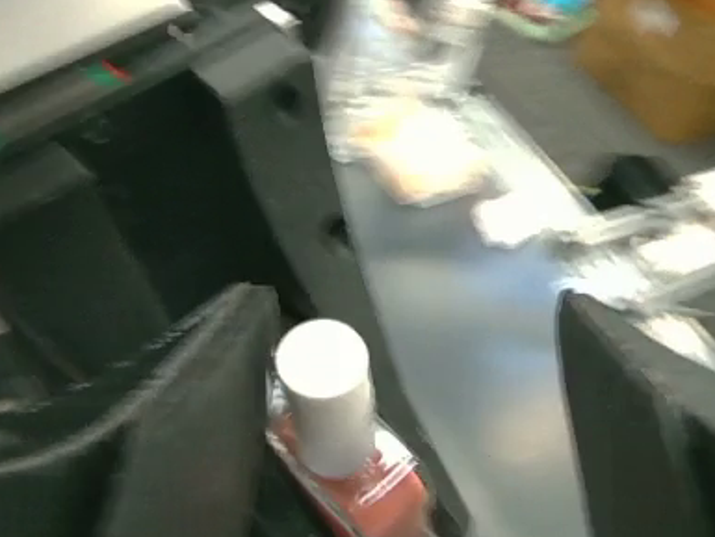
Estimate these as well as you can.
**Estimate the left/right move needed to align the gripper with the bottle @ (351,465). Measure in mm. No need to be exact.**
12 left

**Is the separation between the white cap @ (324,363) and the tool tip below 60mm? (Y/N)**
Y

